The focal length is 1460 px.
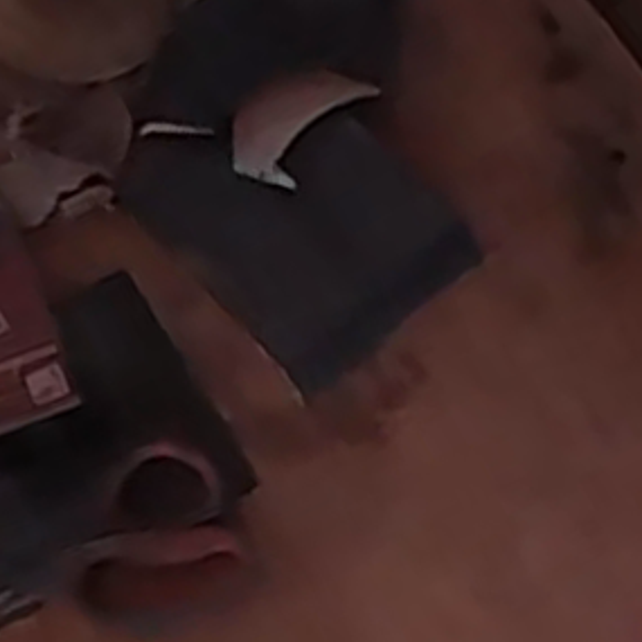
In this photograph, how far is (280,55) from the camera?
635mm

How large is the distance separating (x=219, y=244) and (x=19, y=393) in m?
0.108

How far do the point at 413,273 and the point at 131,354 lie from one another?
119mm

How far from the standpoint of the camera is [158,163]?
0.608 meters

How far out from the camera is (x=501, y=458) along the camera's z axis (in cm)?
57.9

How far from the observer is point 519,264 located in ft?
2.017

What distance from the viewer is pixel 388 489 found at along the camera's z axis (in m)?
0.565

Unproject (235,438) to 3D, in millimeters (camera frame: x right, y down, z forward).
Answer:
(-34, 46, 578)

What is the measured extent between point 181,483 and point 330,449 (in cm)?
6.2

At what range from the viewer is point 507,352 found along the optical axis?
59.9cm

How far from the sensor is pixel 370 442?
1.879 feet

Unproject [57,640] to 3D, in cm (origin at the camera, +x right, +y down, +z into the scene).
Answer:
(-9.7, 11.8, 52.7)

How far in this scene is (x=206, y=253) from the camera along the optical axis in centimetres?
59.7

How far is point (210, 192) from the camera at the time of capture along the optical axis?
601 mm

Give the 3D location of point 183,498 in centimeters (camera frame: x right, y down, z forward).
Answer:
(-5.1, 6.7, 54.4)

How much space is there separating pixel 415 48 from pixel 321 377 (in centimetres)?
15.9

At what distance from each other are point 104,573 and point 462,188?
22.0 centimetres

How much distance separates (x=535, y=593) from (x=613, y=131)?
0.209 m
